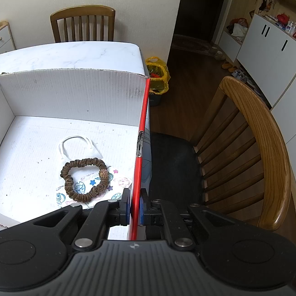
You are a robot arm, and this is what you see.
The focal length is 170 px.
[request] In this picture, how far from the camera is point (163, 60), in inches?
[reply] It's 46.6in away.
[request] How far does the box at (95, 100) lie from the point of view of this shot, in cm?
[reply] It's about 24.4cm away.
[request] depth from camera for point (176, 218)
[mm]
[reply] 75mm, roughly.
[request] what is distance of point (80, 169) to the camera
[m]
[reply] Looks like 0.235m.
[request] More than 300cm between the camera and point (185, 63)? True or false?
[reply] False
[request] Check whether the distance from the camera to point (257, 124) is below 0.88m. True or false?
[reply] True
